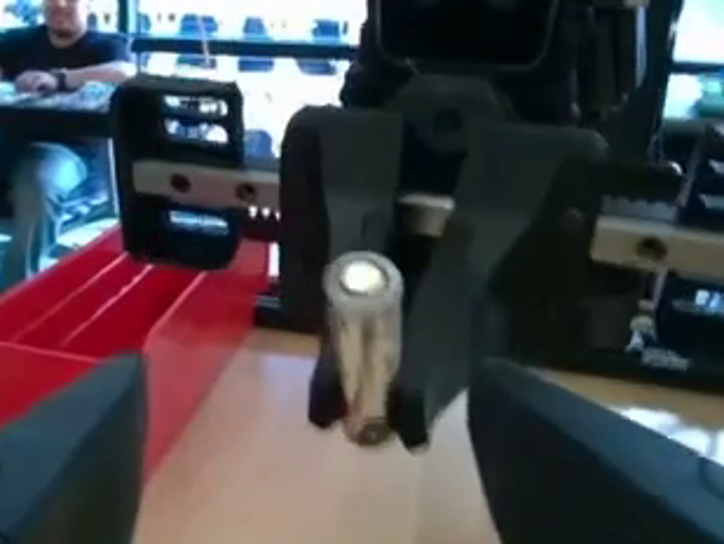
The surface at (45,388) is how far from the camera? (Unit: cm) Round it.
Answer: Approximately 35 cm.
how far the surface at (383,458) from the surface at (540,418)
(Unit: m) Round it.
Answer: 0.41 m or so.
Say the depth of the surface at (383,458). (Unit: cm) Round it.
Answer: About 48 cm.
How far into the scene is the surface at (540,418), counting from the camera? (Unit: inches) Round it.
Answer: Approximately 4 in.
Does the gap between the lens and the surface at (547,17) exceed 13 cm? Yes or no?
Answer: Yes
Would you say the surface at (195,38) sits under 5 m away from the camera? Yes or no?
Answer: Yes
